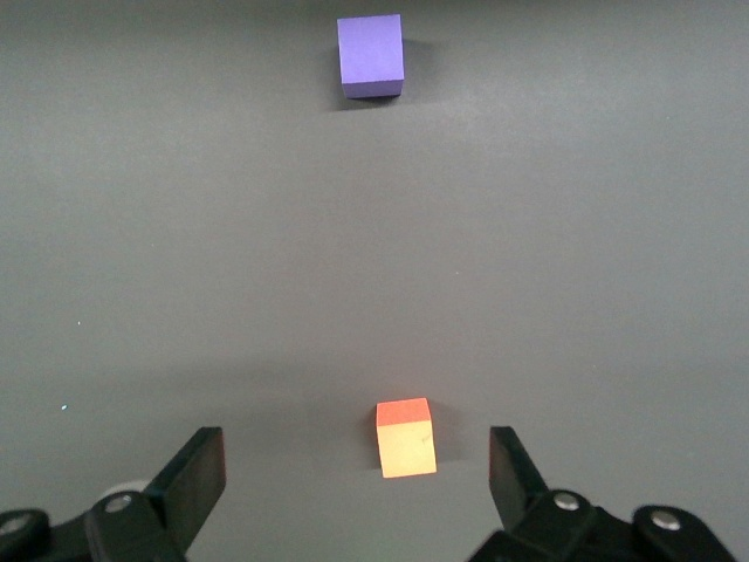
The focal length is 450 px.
Determine whether the orange block near <404, 420> is narrower than 5 inches. (yes/no)
yes

What's the distance from my viewpoint to the purple block near <370, 41>, in inches?
17.3

From the camera, how far is the orange block near <404, 420>, in inches?
19.7

